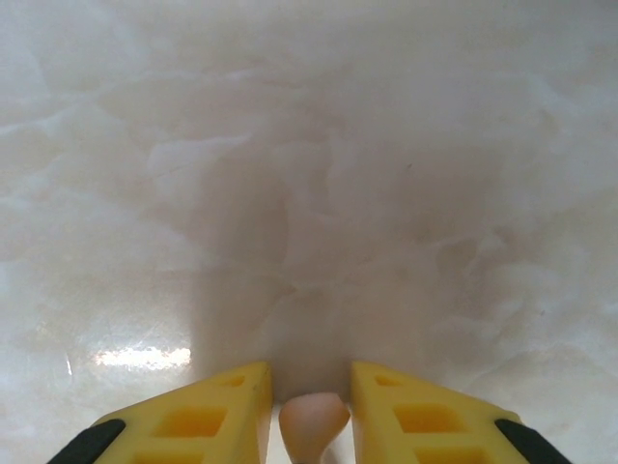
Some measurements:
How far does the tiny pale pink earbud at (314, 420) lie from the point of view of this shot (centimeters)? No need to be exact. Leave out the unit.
9
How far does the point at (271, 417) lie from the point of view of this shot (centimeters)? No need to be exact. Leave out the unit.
10
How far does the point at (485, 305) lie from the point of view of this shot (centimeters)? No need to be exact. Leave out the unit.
9
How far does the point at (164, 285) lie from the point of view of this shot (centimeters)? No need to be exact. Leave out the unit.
9
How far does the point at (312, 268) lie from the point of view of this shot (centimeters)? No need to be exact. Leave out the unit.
9
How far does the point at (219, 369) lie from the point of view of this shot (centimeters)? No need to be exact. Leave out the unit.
9
